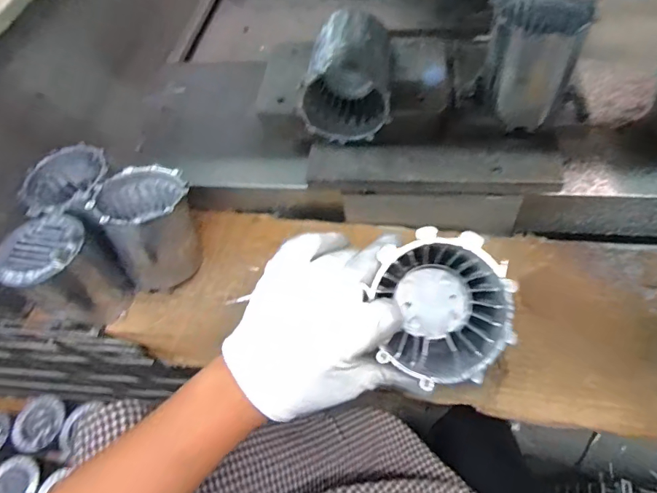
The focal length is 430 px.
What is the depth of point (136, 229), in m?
0.454
